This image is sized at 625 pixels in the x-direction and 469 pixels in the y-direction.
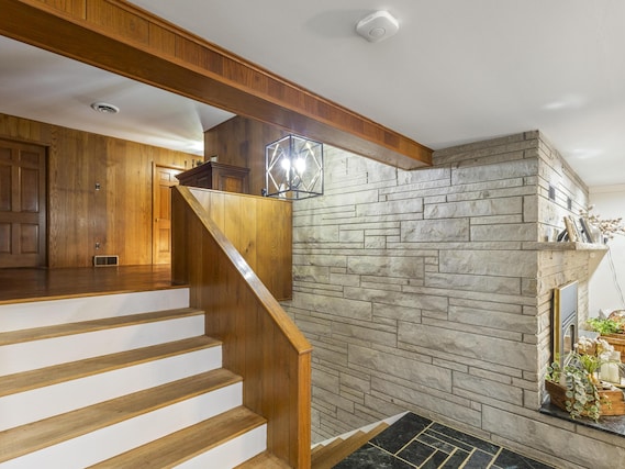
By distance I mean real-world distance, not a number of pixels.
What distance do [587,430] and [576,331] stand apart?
169 cm

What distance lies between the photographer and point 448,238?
2.84 m

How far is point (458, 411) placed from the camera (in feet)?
9.06

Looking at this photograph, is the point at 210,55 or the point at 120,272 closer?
the point at 210,55

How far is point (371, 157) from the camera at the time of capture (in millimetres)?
2697

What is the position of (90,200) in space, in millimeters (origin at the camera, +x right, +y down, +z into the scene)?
(-3605, -552, 5192)

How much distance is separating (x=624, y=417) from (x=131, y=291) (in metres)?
3.57

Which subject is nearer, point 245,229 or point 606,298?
point 245,229

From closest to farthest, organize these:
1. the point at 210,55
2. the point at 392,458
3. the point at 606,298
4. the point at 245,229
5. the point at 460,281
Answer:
the point at 210,55 → the point at 392,458 → the point at 460,281 → the point at 245,229 → the point at 606,298

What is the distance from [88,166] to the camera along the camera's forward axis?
519cm

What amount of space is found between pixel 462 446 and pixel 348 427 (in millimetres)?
1281

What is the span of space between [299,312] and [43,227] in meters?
4.19

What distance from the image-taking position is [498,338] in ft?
8.51

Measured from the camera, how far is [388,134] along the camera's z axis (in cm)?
250

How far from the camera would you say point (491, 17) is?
1.31 meters

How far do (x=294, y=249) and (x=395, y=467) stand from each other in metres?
2.36

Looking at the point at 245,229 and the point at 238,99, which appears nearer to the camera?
the point at 238,99

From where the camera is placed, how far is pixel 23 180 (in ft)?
15.5

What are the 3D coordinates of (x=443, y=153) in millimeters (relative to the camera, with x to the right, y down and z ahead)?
(1132, -708, 2935)

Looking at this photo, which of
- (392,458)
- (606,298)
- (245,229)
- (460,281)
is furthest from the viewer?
(606,298)

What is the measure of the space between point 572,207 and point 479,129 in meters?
1.98

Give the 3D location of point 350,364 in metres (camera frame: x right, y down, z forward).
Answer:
(0.39, 1.36, 3.48)

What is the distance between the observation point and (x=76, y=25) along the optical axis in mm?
1082
